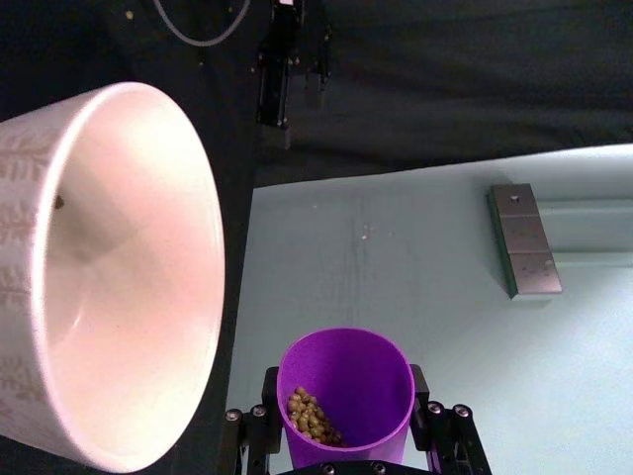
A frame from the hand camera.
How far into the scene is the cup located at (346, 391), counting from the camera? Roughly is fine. The camera is 0.17 metres from the cup located at (346, 391).
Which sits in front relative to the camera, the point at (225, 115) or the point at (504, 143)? The point at (225, 115) is nearer.
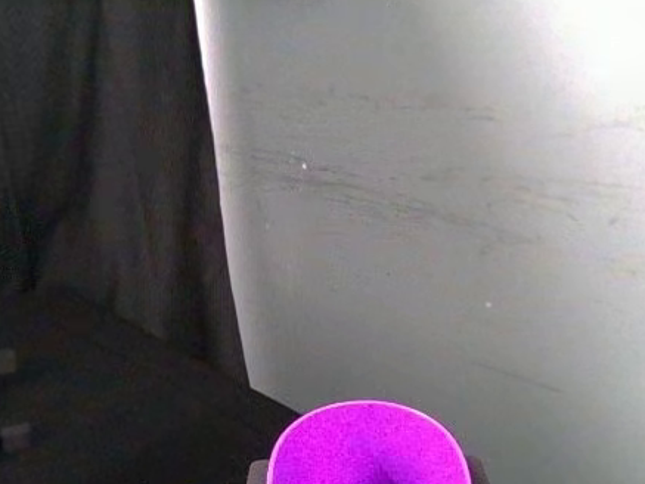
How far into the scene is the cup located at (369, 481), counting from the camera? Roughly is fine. The camera is 0.16 metres from the cup located at (369, 481).
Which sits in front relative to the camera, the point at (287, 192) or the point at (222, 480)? The point at (222, 480) is nearer.
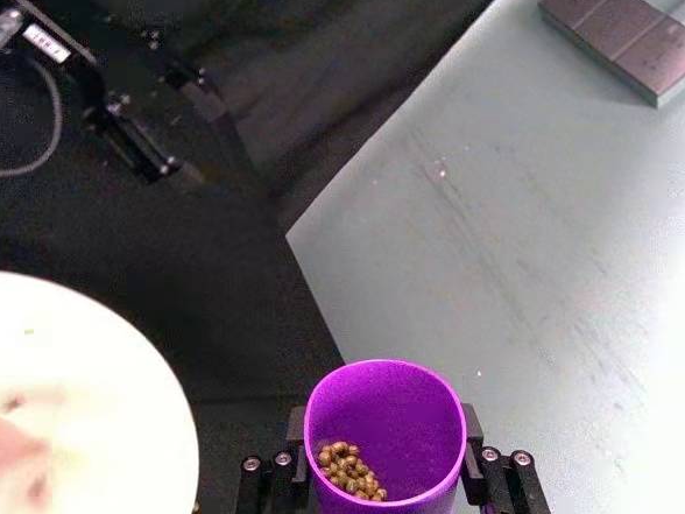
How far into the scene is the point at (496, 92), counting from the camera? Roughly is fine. The camera is 0.79 metres from the point at (496, 92).
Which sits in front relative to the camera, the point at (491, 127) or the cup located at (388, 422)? The cup located at (388, 422) is nearer.
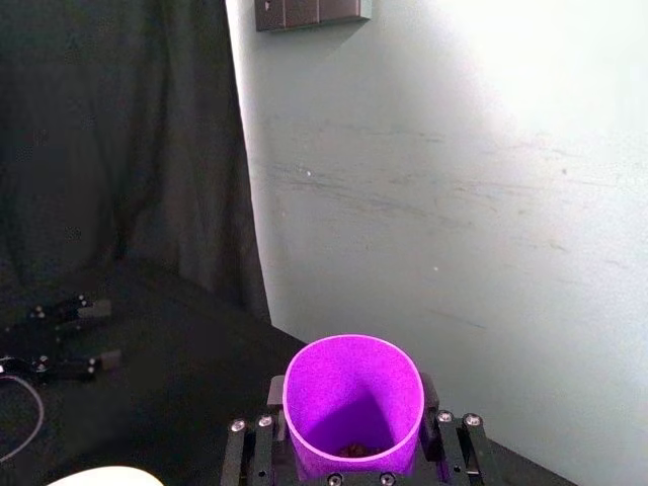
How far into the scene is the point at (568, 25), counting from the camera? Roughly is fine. The camera is 0.53 metres from the point at (568, 25).
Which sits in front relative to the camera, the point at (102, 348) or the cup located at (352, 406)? The cup located at (352, 406) is nearer.
